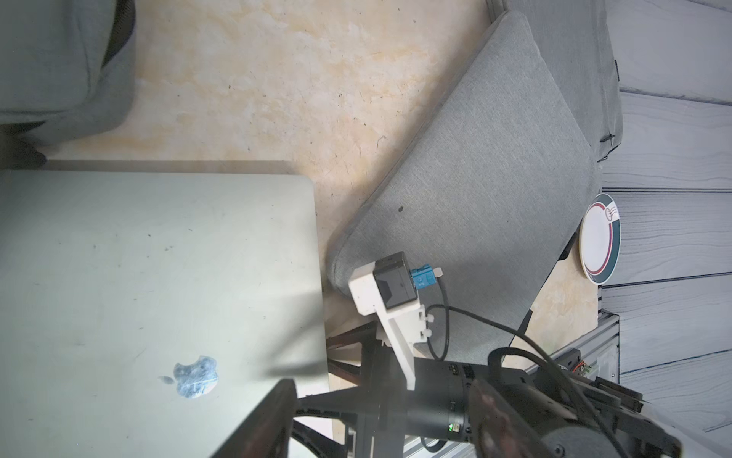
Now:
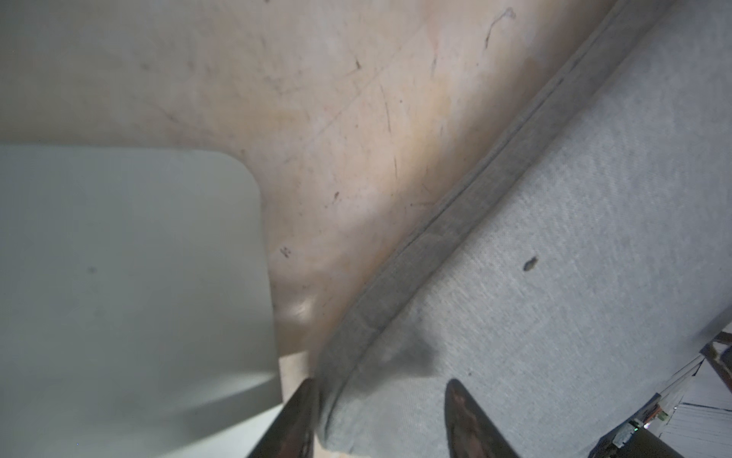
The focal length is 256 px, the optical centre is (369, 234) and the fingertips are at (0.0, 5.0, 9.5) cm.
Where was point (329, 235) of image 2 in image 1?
[330, 208]
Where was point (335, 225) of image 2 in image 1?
[332, 205]
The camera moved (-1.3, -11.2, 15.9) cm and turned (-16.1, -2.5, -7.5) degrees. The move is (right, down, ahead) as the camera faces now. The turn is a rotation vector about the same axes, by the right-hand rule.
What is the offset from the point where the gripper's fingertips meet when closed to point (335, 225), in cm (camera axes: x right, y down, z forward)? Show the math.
Same point in image 1: (332, 205)
Lens distortion: small, but non-square pixels can throw off triangulation
Depth ≈ 8.7 cm
Right of the camera = (x - centre x) · depth / focal length = (335 - 369) · 8.7 / 256 = -1.2 cm
Down from the camera = (y - centre y) · depth / focal length = (225 - 234) · 8.7 / 256 = -0.3 cm
Offset = (right, down, depth) - fingertips = (-1.2, -0.3, 8.7) - (0.0, 5.0, 9.5) = (-1.2, -5.3, -0.8) cm
Would closing now pinch that exact spot? no
